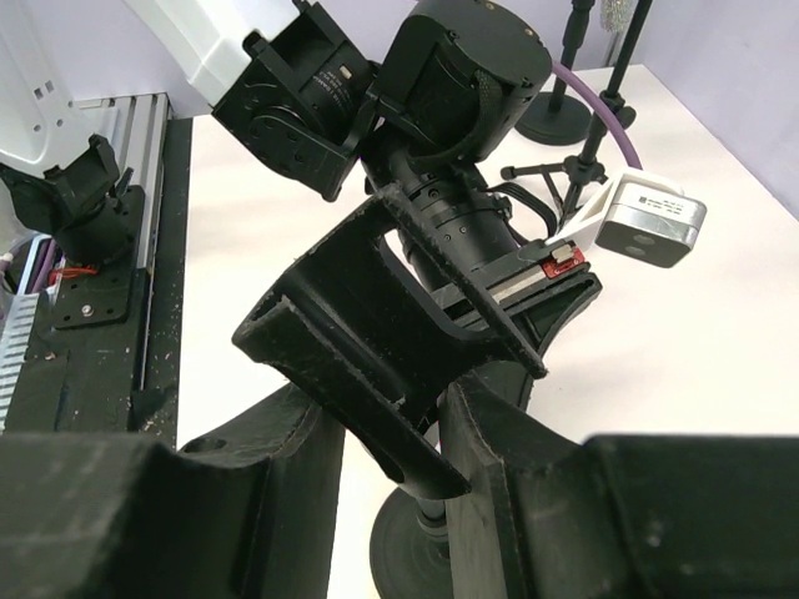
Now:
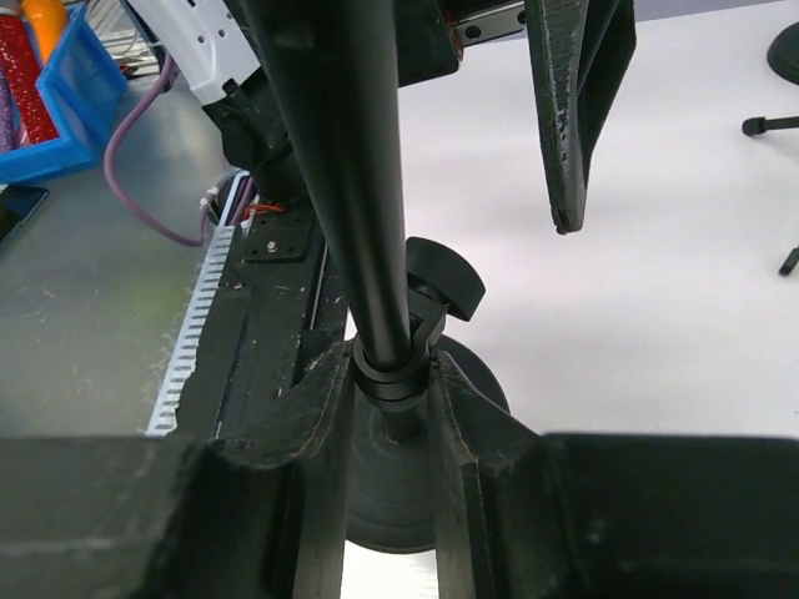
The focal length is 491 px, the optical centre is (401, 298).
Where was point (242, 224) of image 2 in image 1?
[48, 290]
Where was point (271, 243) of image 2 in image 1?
[86, 307]
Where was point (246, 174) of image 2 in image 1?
[46, 237]
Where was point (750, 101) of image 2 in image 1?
[504, 154]
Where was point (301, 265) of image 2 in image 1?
[123, 326]
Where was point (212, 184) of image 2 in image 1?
[5, 250]
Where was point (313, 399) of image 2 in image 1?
on the gripper
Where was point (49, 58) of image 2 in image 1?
out of view
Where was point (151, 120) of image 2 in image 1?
out of view
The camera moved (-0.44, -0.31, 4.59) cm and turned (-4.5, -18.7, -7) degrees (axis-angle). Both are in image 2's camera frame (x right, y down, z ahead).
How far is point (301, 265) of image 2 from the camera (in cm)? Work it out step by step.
Same point in image 1: (123, 326)
Lens distortion: small
Corrected for the turn = (123, 326) rotated by (4.5, 18.7, 7) degrees = (308, 265)
Shift in x = 308 − 301 = 7 px, too small to triangulate
Depth ≈ 49.0 cm
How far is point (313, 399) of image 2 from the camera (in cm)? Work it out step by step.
Same point in image 1: it moves with the camera, so can't triangulate
Depth ≈ 10.0 cm
